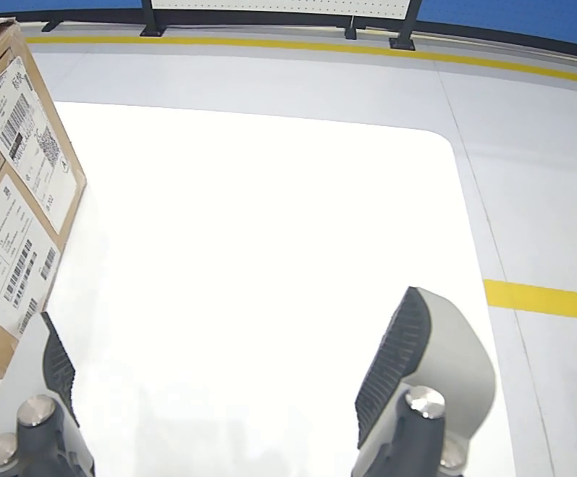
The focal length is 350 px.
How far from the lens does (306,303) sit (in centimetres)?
30.4

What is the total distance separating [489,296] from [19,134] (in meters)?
1.248

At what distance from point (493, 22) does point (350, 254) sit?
7.760 ft

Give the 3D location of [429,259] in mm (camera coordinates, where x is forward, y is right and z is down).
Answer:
(345, 131, 24)

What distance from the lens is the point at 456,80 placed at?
2024 mm

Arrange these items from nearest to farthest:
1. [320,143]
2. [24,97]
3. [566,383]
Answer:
[24,97], [320,143], [566,383]

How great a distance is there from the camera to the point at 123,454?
0.214 metres

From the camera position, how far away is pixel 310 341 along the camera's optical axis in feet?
0.923

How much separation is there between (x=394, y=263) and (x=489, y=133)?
1694 millimetres

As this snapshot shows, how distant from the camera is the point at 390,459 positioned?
0.066 m

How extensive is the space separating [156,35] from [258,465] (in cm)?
260.6

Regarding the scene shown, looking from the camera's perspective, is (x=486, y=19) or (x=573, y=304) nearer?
(x=573, y=304)

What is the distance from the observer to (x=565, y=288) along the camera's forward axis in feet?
3.927

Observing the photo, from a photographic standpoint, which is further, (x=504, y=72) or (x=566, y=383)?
(x=504, y=72)

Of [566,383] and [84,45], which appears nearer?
[566,383]

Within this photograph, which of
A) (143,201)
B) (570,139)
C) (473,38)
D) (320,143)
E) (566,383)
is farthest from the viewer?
(473,38)

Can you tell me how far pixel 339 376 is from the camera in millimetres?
265

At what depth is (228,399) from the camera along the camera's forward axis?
0.245 meters

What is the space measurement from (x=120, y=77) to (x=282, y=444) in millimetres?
2117

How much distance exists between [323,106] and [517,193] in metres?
0.902

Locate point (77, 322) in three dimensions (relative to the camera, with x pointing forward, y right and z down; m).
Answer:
(0.273, -0.180, 0.073)

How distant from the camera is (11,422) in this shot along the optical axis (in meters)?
0.068

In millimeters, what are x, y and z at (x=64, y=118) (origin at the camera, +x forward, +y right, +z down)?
(454, -305, -163)
